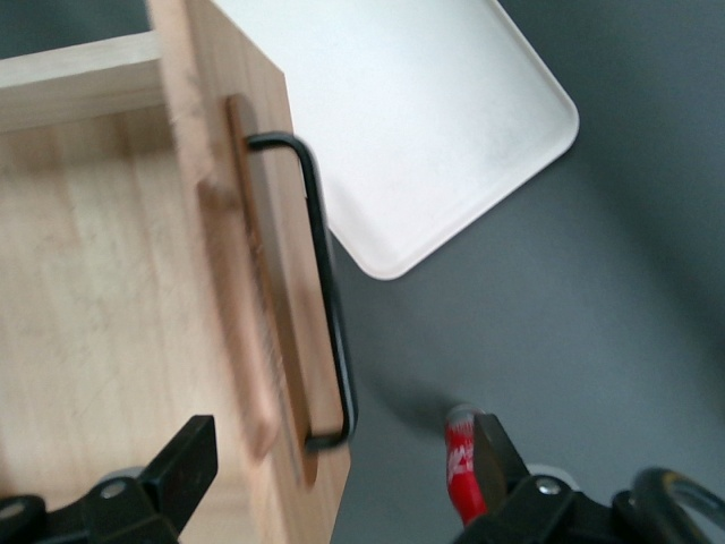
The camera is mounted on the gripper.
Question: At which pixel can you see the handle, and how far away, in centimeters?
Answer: <330, 295>, 22.3 cm

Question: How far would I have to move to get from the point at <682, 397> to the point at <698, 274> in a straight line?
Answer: 13.4 cm.

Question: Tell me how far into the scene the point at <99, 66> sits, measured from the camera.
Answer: 21.3 cm.

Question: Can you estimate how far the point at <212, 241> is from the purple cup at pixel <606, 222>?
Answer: Purple cup not visible.

